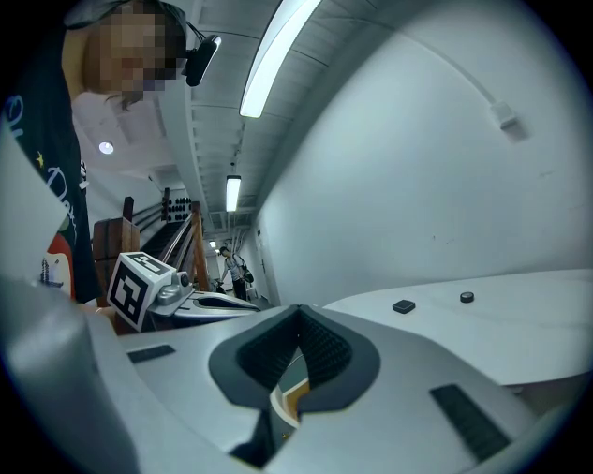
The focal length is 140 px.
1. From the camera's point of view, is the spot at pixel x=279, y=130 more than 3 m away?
No.
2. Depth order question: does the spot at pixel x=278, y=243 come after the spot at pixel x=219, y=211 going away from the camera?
No.
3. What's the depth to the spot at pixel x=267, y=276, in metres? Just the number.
3.17
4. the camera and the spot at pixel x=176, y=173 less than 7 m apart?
Yes.
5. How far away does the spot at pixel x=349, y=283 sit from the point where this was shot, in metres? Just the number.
1.05
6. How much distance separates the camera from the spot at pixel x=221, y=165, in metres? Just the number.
1.97
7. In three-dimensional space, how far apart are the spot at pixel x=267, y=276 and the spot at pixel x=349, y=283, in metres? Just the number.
2.45
